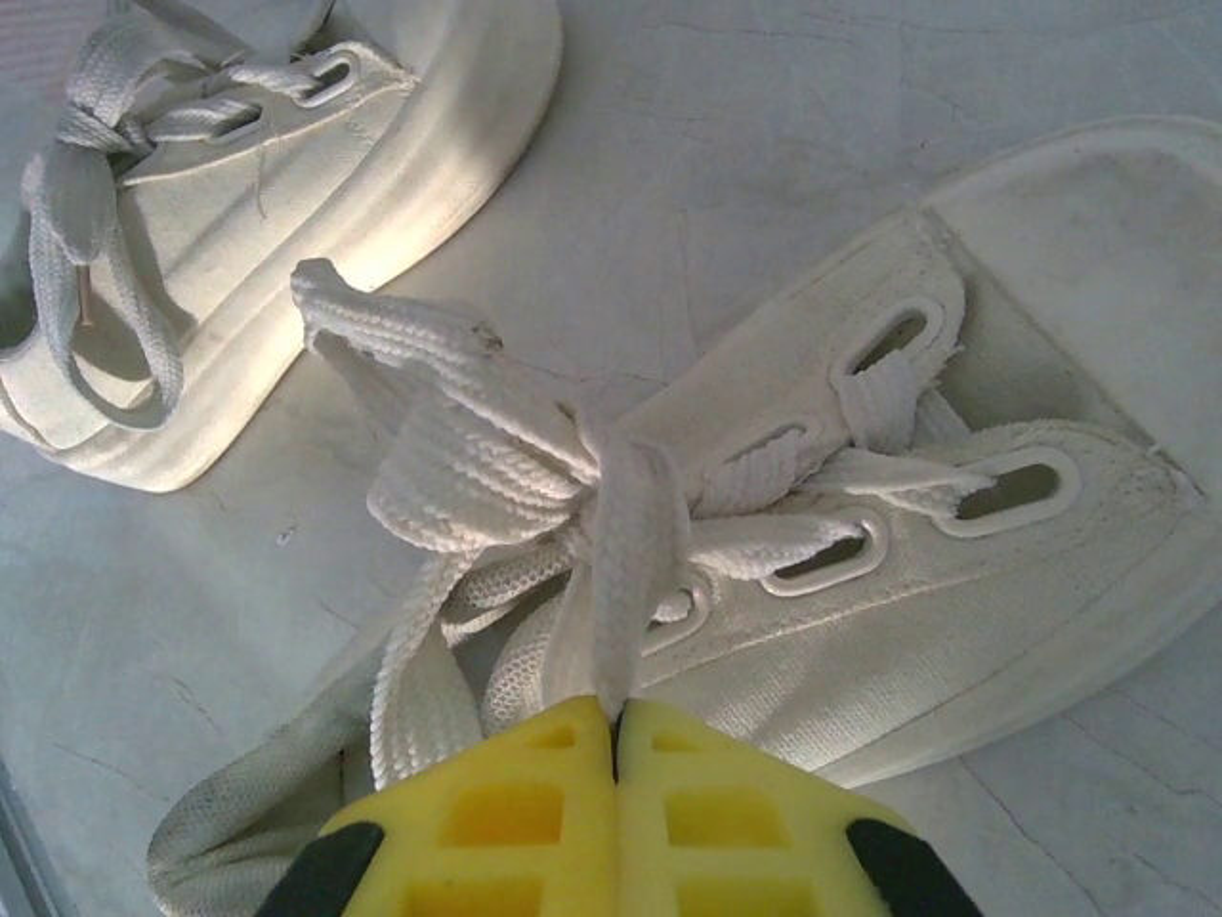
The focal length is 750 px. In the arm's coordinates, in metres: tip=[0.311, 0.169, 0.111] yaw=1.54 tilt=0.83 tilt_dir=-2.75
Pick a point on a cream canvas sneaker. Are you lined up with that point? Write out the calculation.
Cream canvas sneaker: at (205, 163)
Spot straight below the gripper: (712, 724)
Offset right in the image ~ -0.150 m
Offset up in the image ~ 0.160 m
Image right, in the arm's axes = (cos(yaw), sin(yaw)) = (cos(1.54), sin(1.54)) = (0.031, 1.000)
Image up, in the arm's axes = (-sin(yaw), cos(yaw)) = (-1.000, 0.031)
Move = offset right * image right + offset up * image up = -0.150 * (0.031, 1.000) + 0.160 * (-1.000, 0.031) = (-0.165, -0.145) m
Target = tip + move = (0.311, 0.169) + (-0.165, -0.145) = (0.146, 0.024) m
Length of the move = sqrt((-0.165)**2 + (-0.145)**2) = 0.220 m
Lined up (within 0.02 m)? 0.220 >= 0.02, so no
